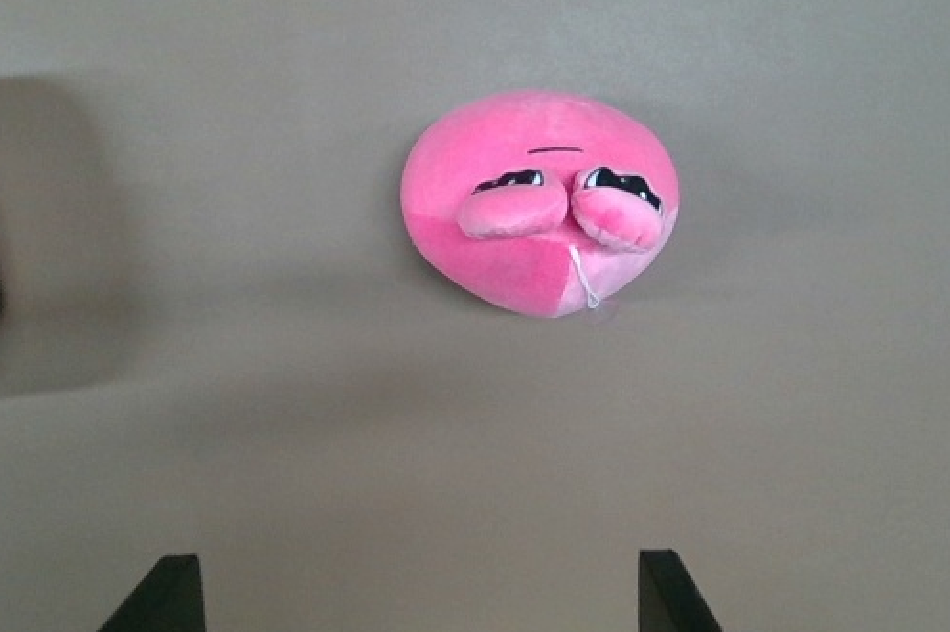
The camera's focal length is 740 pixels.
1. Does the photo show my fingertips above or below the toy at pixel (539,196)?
Below.
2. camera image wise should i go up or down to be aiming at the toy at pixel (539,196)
Up.
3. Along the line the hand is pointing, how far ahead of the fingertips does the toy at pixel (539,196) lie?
About 25.0 centimeters.
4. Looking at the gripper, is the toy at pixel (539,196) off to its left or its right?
Right.
